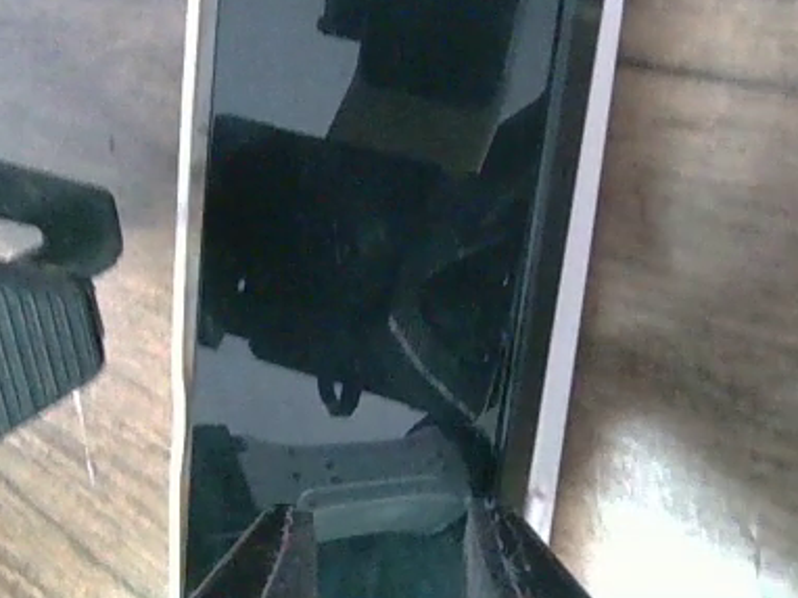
In the gripper's frame, what's the up/down move from the current aim to the phone located at 402,36 (cm)?
=> 5.1 cm up
In the approach direction, what's the distance between the fingertips and the phone located at 402,36 (cm)?
=> 4.8 cm
